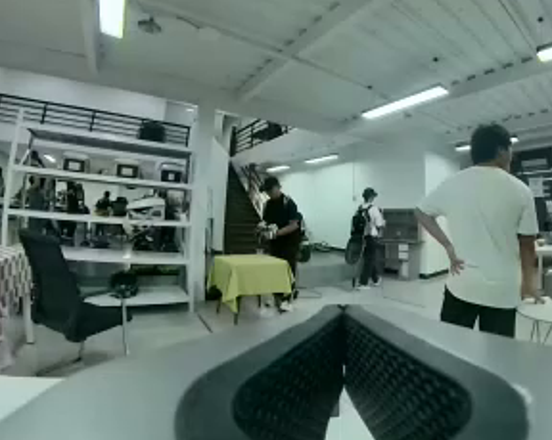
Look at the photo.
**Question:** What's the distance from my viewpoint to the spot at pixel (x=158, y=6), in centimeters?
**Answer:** Depth: 213.5 centimeters.

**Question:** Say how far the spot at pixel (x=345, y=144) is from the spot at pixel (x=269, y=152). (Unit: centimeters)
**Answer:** Somewhere around 184.6 centimeters.

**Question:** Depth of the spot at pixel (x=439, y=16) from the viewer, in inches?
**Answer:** Around 72.1 inches.

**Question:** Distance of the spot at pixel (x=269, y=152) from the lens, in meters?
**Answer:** It's about 6.717 meters away.

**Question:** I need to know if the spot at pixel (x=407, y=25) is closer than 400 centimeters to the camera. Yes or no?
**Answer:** yes

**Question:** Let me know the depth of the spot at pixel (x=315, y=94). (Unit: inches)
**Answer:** Depth: 151.9 inches.

